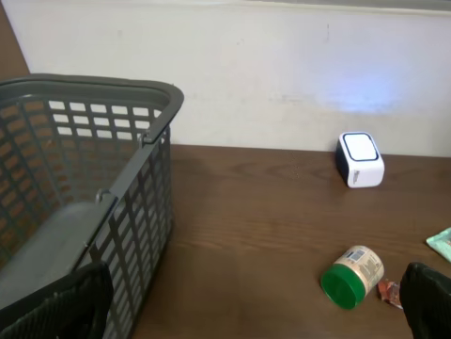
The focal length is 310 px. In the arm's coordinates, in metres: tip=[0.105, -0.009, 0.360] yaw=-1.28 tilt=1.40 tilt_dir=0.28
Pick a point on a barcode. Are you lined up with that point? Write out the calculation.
Barcode: pixel (355, 255)
Spot straight below the gripper: below the image
Error right in the image ~ 0.178 m
Error up in the image ~ 0.258 m
Image right, in the arm's axes = (cos(yaw), sin(yaw)) = (cos(-1.28), sin(-1.28)) = (0.287, -0.958)
Image up, in the arm's axes = (-sin(yaw), cos(yaw)) = (0.958, 0.287)
Move = error right * image right + error up * image up = 0.178 * (0.287, -0.958) + 0.258 * (0.958, 0.287) = (0.298, -0.096) m
Target = tip + move = (0.105, -0.009) + (0.298, -0.096) = (0.403, -0.105) m
Distance to move = sqrt(0.298**2 + (-0.096)**2) = 0.313 m
Lined up (within 0.02 m)? 0.313 >= 0.02, so no
